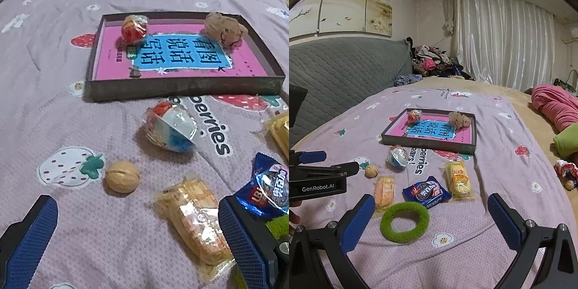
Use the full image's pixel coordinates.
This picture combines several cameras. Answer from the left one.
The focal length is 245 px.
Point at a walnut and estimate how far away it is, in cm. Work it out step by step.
Location: (122, 177)
Endpoints: (104, 174), (140, 181)
Span in pixels = √((140 − 104)² + (181 − 174)²) = 37 px
Physical span ≈ 3.7 cm
Distance from the camera = focal length × physical span / span in pixels = 245 × 3.7 / 37 = 24.5 cm
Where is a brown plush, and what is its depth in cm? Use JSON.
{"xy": [225, 28], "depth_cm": 40.2}
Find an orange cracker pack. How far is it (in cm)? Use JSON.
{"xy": [193, 219], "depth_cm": 19.8}
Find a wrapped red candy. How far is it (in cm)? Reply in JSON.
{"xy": [135, 28], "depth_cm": 39.9}
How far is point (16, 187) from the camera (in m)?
0.25
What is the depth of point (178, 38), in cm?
45.1
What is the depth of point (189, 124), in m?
0.25
